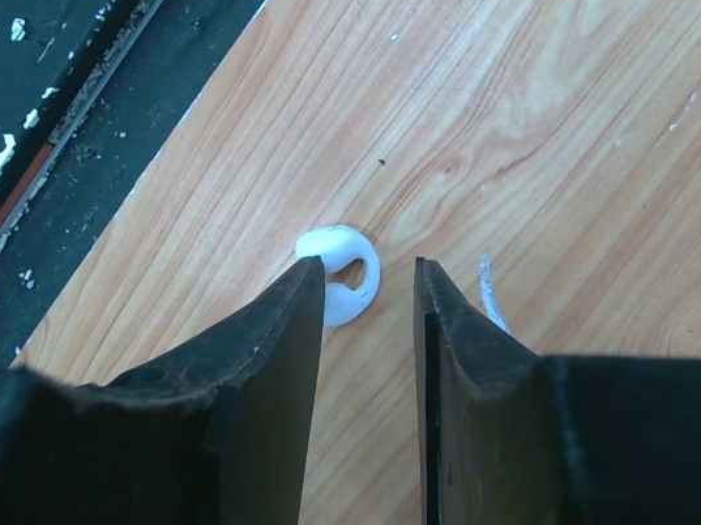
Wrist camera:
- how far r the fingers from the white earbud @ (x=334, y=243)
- Looks like 0.6 in.
